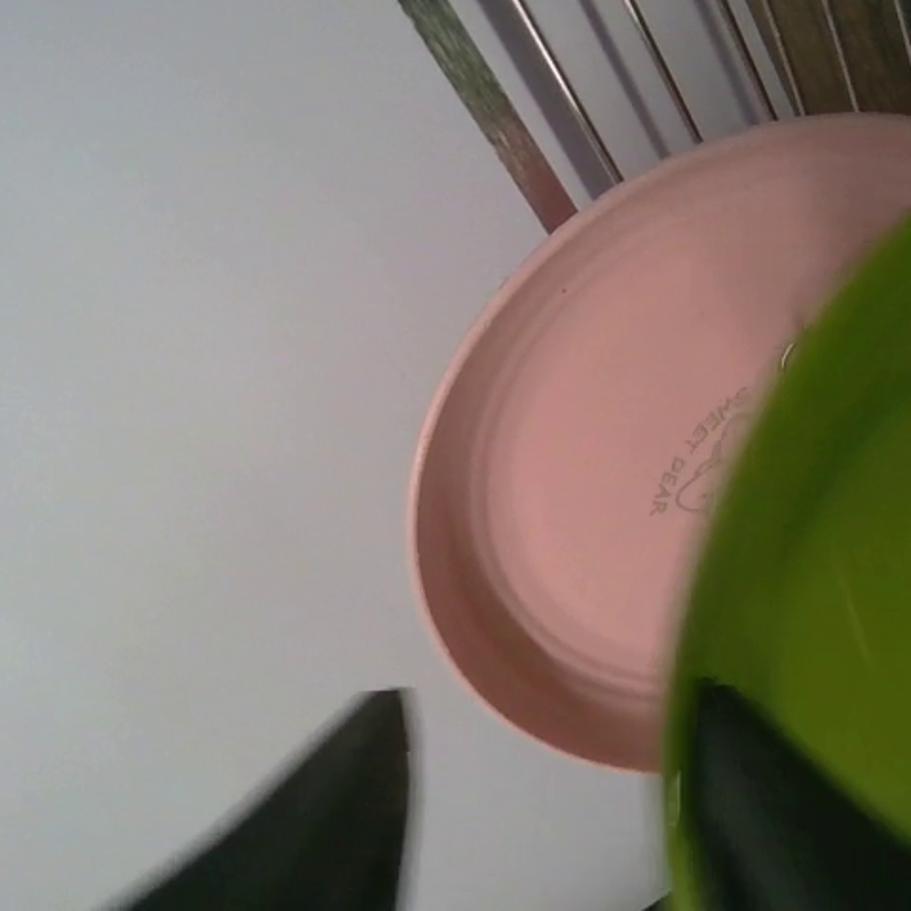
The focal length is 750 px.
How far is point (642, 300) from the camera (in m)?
0.172
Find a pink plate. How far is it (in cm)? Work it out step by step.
Pixel: (577, 477)
Edges: (480, 693), (813, 118)
Span in the image = √((813 - 480)² + (693 - 118)²) = 664 px
Actual span ≈ 16.5 cm
Depth = focal length × actual span / span in the image = 750 × 16.5 / 664 = 18.6 cm
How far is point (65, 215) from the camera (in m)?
0.256
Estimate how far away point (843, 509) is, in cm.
11.3
